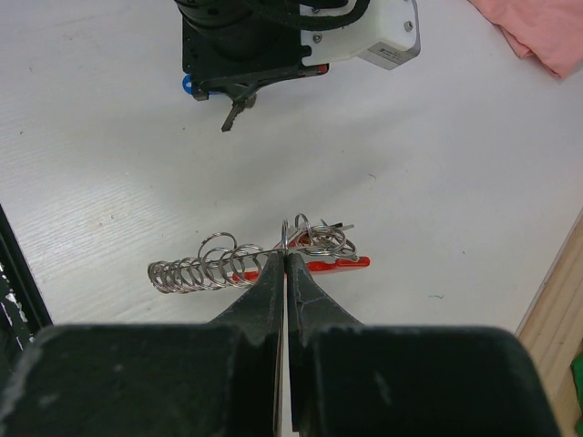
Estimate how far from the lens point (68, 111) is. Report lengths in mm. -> 299 millimetres.
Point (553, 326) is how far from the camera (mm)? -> 333 millimetres.
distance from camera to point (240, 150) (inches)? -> 13.0 inches.
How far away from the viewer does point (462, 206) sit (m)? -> 0.378 metres.
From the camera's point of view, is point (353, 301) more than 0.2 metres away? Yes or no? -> Yes.
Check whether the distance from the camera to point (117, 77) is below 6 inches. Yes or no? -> No.
